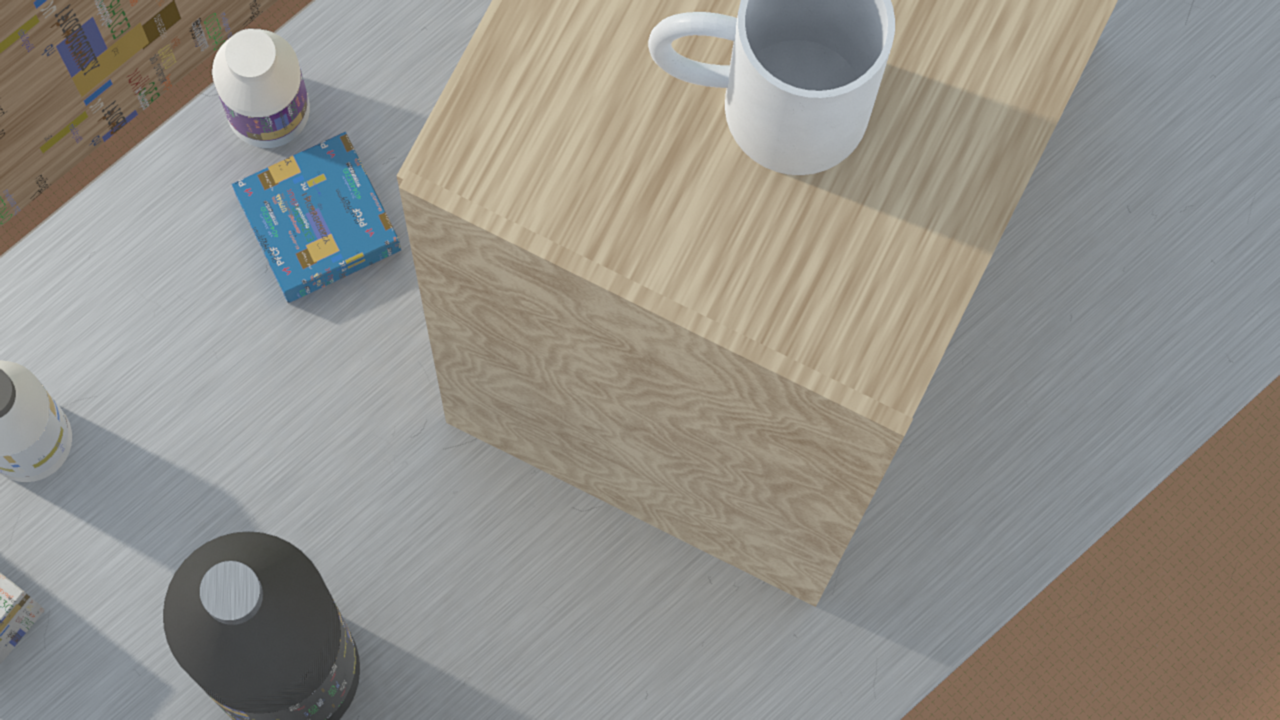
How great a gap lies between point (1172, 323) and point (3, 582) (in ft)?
2.391

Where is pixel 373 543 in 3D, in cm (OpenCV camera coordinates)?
(-16.2, 11.2, 184.5)

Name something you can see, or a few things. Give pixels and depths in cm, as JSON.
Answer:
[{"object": "bottle", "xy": [261, 630], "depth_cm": 155.3}]

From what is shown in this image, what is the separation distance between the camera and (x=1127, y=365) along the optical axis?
1880mm

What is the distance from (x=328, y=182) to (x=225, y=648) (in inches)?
15.88

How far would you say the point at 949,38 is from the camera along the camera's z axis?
1387 millimetres

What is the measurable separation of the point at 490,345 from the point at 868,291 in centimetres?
29.2

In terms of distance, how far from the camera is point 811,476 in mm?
1510

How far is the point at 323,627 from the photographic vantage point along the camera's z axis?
5.233 ft

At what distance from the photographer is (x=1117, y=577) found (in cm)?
279.7

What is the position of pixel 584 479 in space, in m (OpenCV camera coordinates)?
(-0.033, 0.072, 1.816)

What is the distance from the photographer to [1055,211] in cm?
190.2

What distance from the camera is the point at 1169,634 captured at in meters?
2.786

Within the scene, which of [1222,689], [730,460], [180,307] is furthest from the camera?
[1222,689]

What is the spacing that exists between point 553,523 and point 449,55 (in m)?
0.308

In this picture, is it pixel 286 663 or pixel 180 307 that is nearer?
pixel 286 663

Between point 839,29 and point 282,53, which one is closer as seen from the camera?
point 839,29

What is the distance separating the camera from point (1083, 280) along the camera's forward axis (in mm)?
1892
